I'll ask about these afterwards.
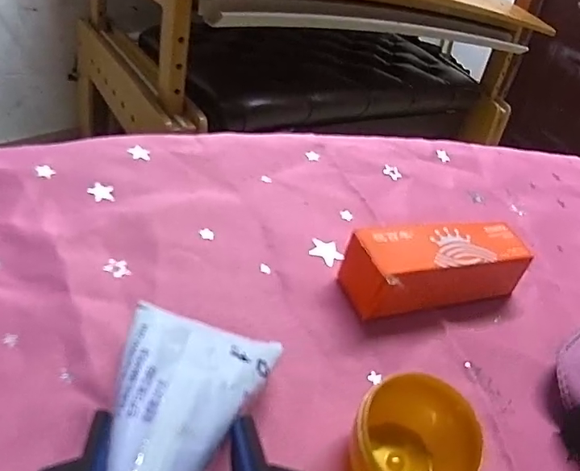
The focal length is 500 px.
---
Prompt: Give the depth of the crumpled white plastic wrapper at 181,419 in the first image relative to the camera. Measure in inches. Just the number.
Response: 4.2

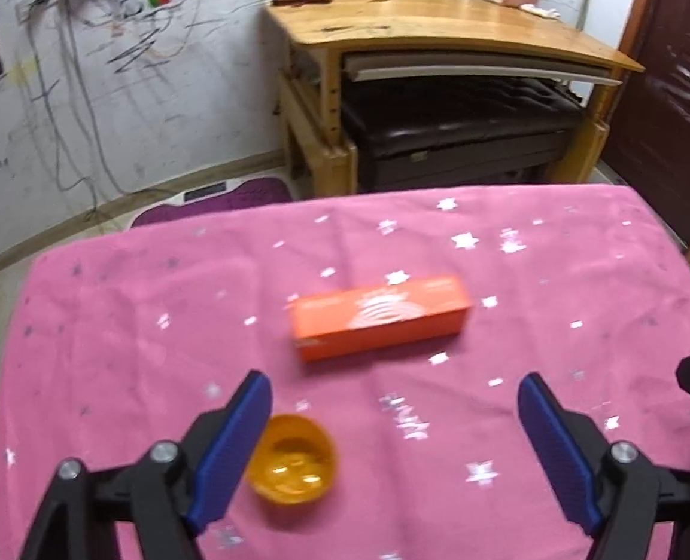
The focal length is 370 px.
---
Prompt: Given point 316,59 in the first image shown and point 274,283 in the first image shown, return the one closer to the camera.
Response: point 274,283 in the first image shown

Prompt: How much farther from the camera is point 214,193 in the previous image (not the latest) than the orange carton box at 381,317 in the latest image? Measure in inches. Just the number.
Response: 1.5

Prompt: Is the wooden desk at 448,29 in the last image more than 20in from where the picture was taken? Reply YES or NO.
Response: YES

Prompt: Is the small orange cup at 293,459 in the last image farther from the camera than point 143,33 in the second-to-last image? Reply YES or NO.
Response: NO

